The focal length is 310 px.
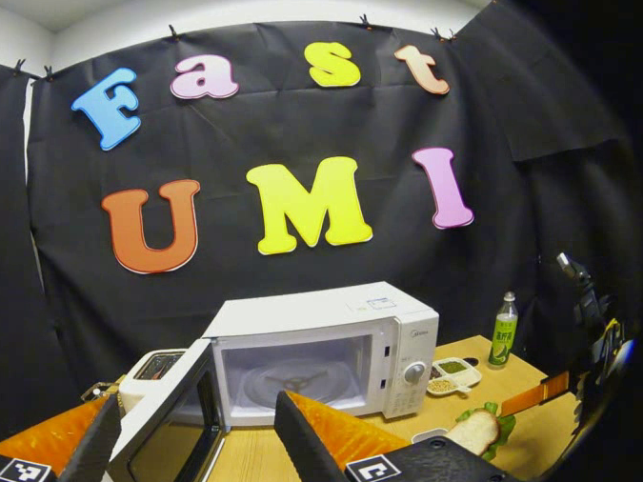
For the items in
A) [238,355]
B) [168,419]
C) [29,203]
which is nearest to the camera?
[168,419]

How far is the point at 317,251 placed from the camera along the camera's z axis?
36.91 inches

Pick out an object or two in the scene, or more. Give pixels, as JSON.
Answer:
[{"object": "microwave oven", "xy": [326, 350]}]

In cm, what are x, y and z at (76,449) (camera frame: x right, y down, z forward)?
(-7.2, 8.1, 5.3)

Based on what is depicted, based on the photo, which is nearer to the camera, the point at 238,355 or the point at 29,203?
the point at 238,355

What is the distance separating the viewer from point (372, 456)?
0.08 m

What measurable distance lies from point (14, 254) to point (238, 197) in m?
0.74

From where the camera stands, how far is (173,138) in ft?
2.78

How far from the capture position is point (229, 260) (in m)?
0.87

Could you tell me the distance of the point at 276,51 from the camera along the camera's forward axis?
3.089 feet

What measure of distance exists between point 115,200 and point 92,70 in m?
0.66

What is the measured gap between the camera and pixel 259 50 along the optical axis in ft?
3.05

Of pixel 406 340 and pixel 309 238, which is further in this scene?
pixel 309 238

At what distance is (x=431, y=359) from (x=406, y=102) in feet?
3.09

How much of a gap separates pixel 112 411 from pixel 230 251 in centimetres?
79.9

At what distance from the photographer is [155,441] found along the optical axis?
9.04 inches

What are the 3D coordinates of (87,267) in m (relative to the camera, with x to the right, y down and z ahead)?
(-0.702, 0.082, 0.720)

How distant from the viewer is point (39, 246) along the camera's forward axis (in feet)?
2.13
